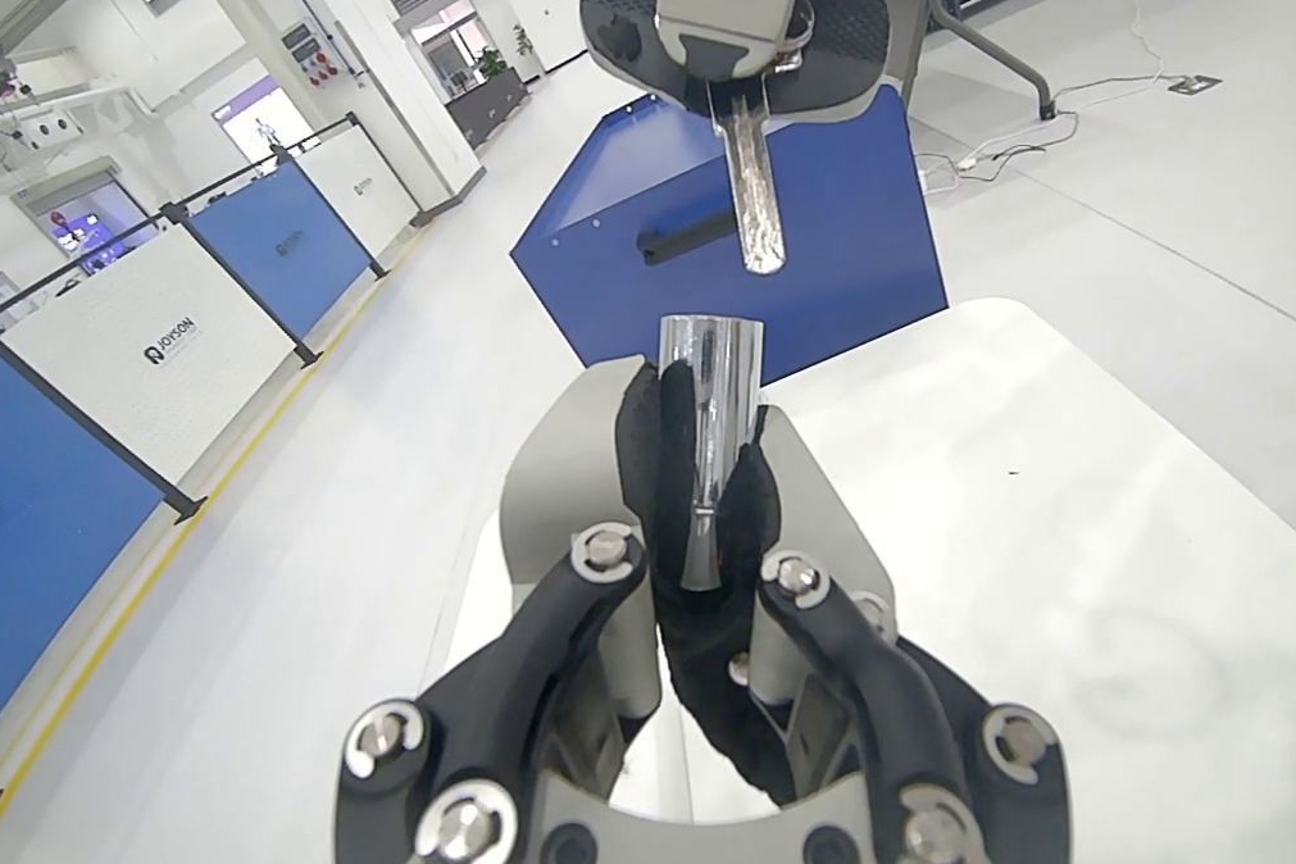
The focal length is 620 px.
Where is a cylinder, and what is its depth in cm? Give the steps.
Position in the image: (723, 349)
Opposite edges: (695, 590), (713, 316)
Span in the image = √((713 − 695)² + (590 − 316)²) = 275 px
Actual span ≈ 5.1 cm
Distance from the camera = focal length × actual span ÷ span in the image = 620 × 5.1 ÷ 275 = 11.5 cm
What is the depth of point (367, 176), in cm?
518.5
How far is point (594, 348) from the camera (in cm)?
69.0
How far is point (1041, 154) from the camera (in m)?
2.071
